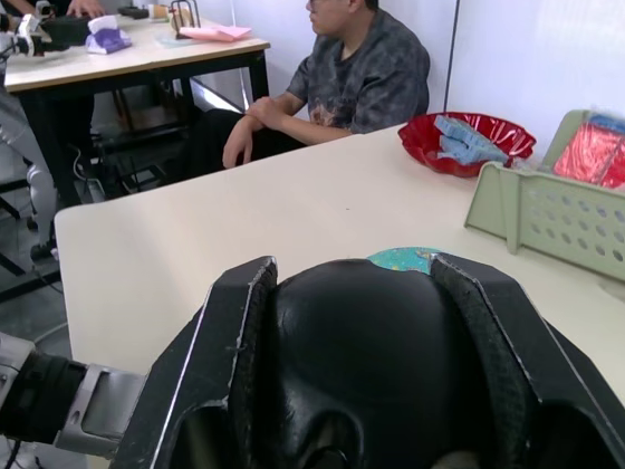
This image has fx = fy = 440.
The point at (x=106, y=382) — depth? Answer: 322 mm, roughly.
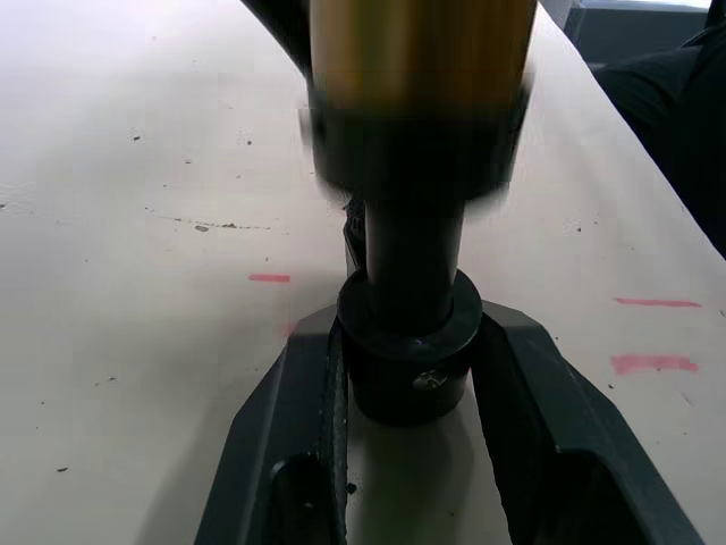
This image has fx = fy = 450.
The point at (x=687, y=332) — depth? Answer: 118 mm, roughly.
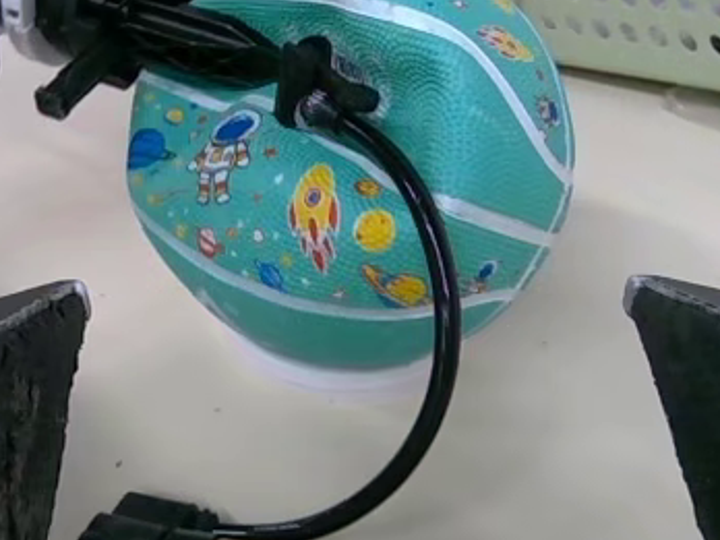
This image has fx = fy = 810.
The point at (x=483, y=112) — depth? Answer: 273 mm, roughly.
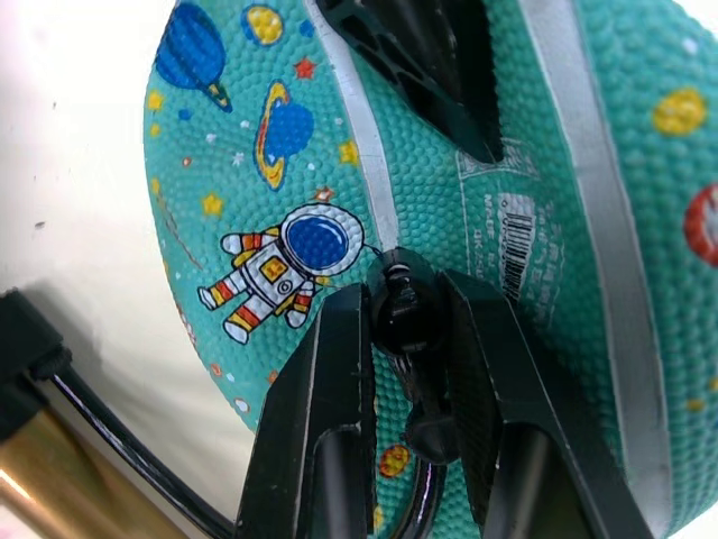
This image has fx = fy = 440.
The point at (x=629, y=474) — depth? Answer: 71 mm, roughly.
